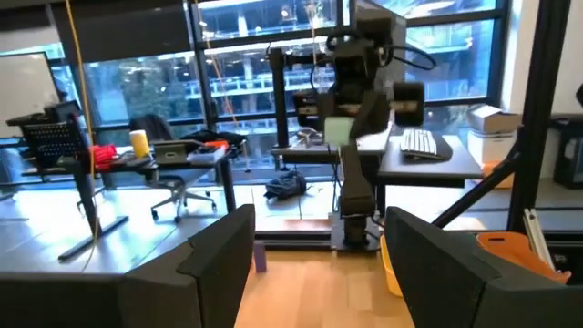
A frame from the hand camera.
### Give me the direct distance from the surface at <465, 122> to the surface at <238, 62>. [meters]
They're about 2.748 m apart.

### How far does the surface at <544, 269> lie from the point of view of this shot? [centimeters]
Somewhere near 57.6 cm.

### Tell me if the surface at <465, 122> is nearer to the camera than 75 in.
nope

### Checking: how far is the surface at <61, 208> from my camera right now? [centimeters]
Roughly 353.0 cm.

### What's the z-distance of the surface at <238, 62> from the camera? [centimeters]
Looks like 345.0 cm.

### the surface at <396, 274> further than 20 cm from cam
nope

